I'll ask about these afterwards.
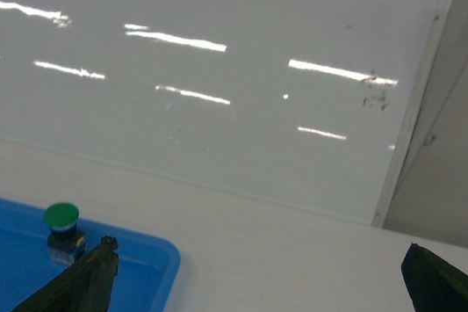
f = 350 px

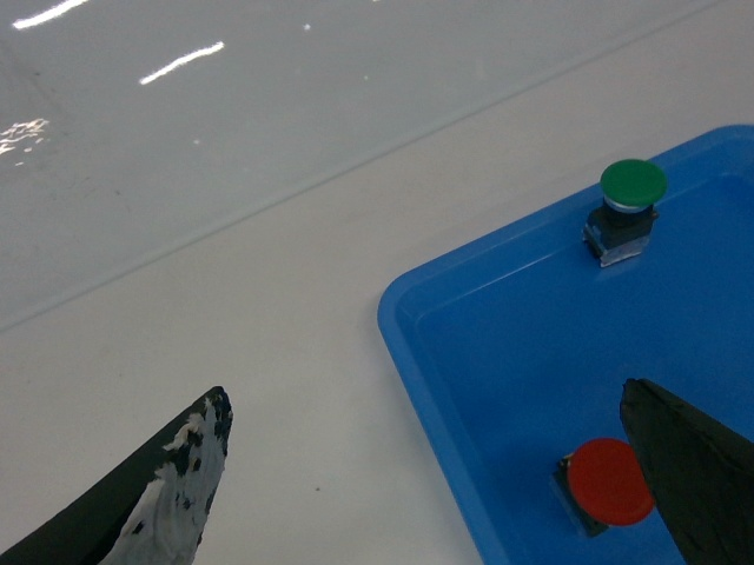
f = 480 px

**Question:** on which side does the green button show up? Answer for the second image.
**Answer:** right

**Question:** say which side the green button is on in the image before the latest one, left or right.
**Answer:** left

